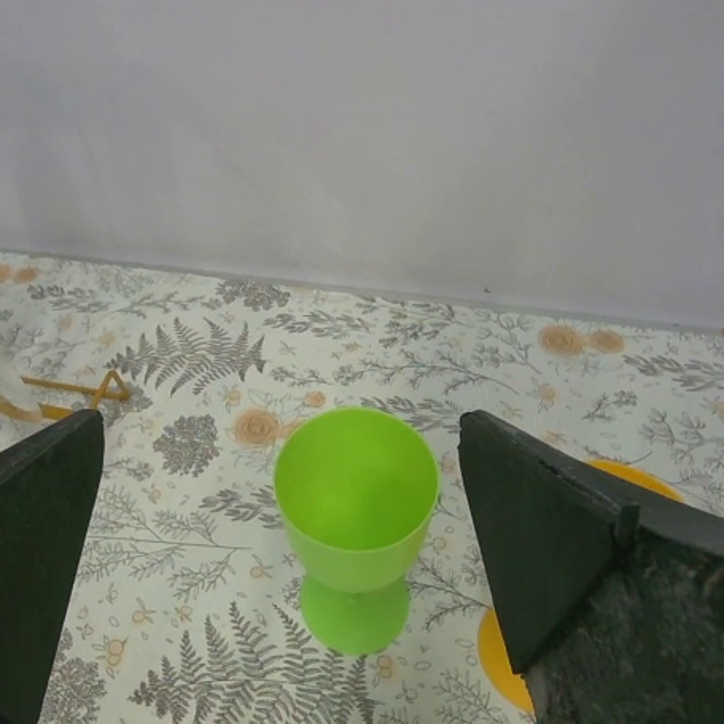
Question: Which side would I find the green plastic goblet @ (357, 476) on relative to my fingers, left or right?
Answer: My answer: right.

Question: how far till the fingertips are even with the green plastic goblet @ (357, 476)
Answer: 94 mm along the approach axis.

